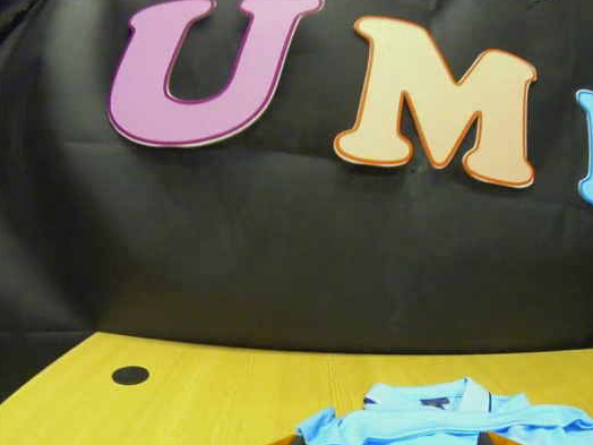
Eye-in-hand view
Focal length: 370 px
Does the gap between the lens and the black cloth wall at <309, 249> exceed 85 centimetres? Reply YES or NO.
NO
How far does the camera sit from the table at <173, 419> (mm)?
330 millimetres
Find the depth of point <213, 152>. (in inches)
19.9 inches
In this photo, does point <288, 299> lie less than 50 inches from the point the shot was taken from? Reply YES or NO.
YES
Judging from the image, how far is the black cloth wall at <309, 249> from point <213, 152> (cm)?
21.3 centimetres
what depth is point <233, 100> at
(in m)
0.493 metres
